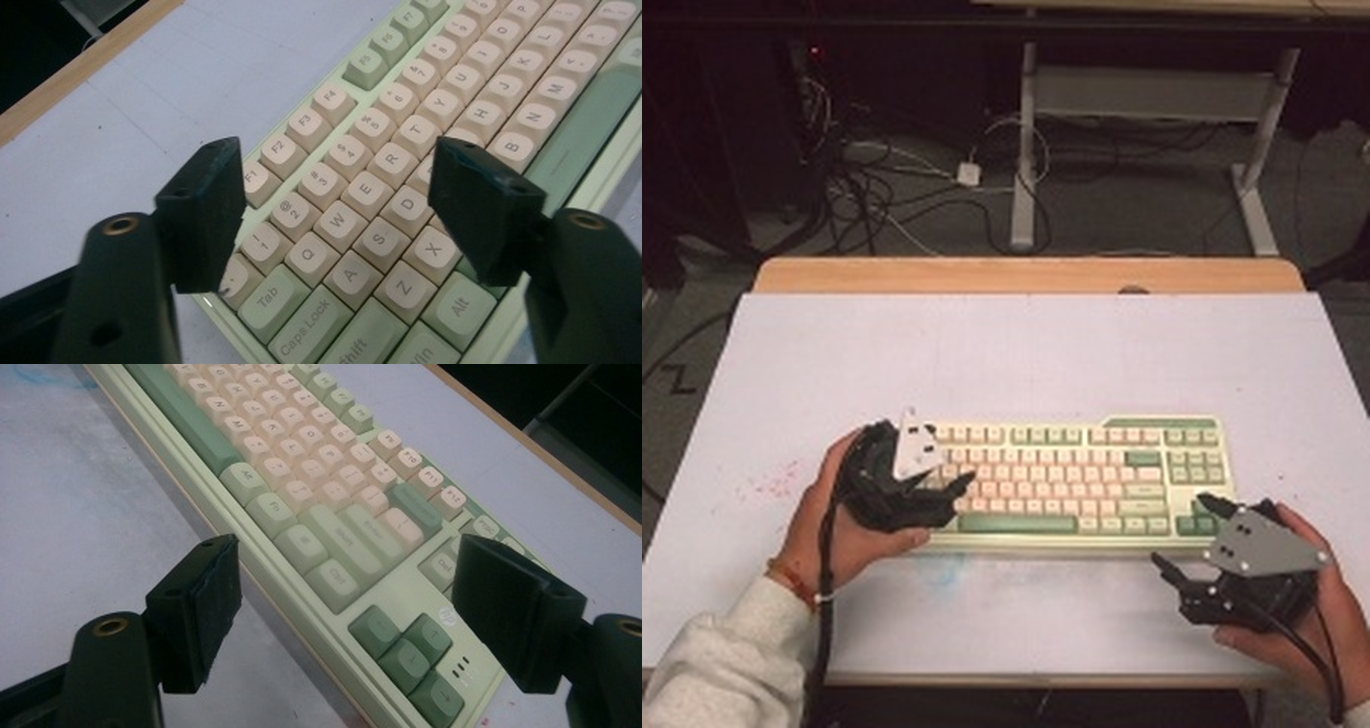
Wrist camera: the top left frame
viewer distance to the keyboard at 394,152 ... 15 centimetres
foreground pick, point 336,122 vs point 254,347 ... point 254,347
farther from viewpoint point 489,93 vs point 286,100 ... point 286,100
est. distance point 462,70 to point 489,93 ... 2 centimetres
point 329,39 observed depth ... 25 centimetres
